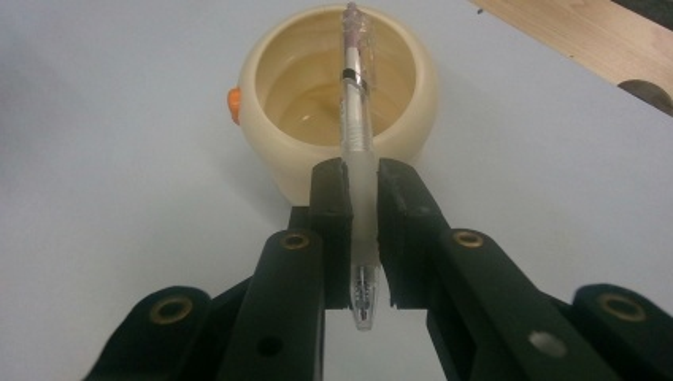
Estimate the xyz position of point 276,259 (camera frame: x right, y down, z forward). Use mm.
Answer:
(-12, 14, 71)

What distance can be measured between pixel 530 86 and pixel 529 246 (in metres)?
0.129

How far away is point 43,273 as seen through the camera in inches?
9.36

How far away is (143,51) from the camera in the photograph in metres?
0.293

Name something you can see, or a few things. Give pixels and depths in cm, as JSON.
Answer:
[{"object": "cup", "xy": [269, 96], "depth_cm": 19.5}, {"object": "pen", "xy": [356, 119], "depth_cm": 11.6}]

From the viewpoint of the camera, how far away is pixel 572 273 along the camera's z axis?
0.226 meters

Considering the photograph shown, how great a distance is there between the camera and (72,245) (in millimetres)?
244

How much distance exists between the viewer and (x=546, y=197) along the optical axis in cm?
24.3

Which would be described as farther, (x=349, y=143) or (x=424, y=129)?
(x=424, y=129)

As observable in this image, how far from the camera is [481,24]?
0.290 metres

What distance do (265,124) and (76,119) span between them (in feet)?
0.701

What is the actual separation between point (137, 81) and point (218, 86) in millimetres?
70

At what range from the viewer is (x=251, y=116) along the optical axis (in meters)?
0.162

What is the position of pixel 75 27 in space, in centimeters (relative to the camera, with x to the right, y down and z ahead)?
(-23.2, -14.6, 30.6)

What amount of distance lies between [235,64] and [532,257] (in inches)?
10.53

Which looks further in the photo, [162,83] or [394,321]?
[162,83]

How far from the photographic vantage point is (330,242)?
0.083m

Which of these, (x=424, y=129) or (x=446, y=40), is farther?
(x=446, y=40)
